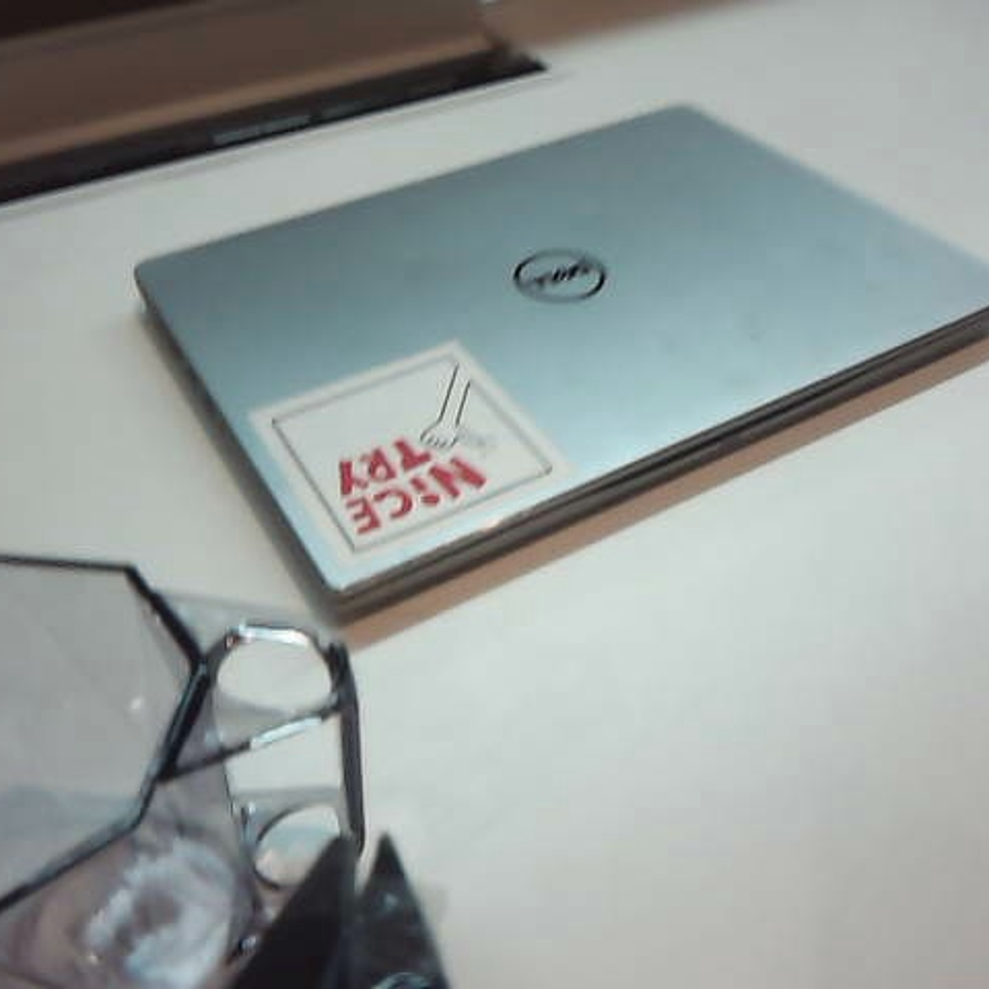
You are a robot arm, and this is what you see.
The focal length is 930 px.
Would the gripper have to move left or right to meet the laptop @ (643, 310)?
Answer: right
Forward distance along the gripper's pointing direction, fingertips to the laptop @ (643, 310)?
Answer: 12.4 inches
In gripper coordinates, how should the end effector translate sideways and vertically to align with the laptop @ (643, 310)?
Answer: 3.4 inches right; 1.6 inches down
